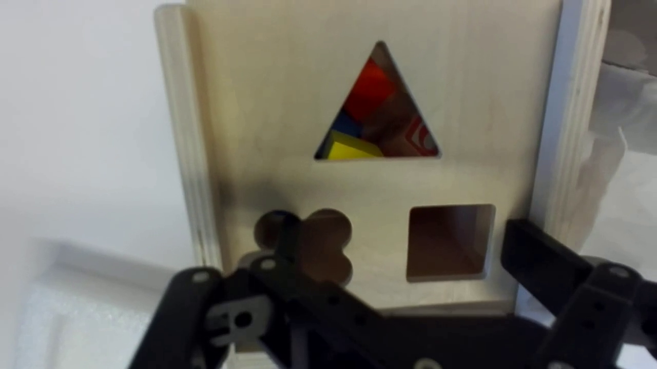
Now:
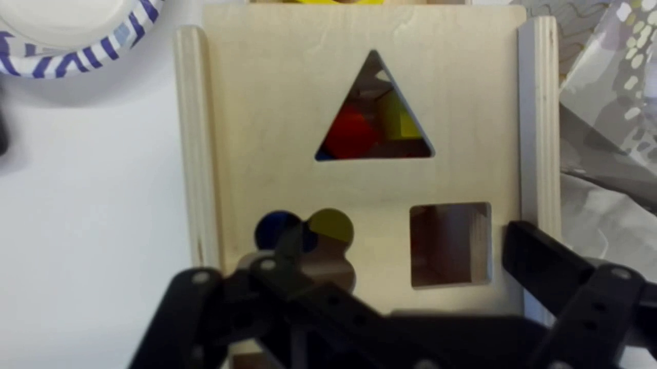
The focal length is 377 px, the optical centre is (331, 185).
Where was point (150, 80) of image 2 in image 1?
out of view
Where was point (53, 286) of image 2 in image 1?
[88, 110]
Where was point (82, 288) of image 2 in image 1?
[117, 115]
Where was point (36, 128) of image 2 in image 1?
out of view
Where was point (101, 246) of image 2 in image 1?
[135, 73]
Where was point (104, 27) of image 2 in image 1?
out of view
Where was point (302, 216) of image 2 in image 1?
moved
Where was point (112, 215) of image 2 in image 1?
[145, 40]
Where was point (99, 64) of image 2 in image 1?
out of view
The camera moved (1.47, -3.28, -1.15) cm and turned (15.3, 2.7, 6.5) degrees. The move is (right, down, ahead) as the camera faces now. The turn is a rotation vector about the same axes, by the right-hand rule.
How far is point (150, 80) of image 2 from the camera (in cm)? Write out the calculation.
Match in image 1: out of view, so can't triangulate
Depth ≈ 25.3 cm
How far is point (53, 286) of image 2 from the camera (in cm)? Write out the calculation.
Match in image 1: (88, 110)
Lens distortion: small
Without the rotation = (88, 110) rotated by (-15.3, -2.7, -6.5) degrees = (63, 240)
Disparity in y = 240 − 286 = -46 px
Pixels from centre = 240 − 185 = 55 px
Depth = (focal length × move down − pixels from centre × move ahead) ÷ disparity = (377 × (-3.28) − 55 × (-1.15)) ÷ (-46) = (-1236.56 − (-63.25)) ÷ (-46) = -1173.31 ÷ (-46) = 25.5 cm
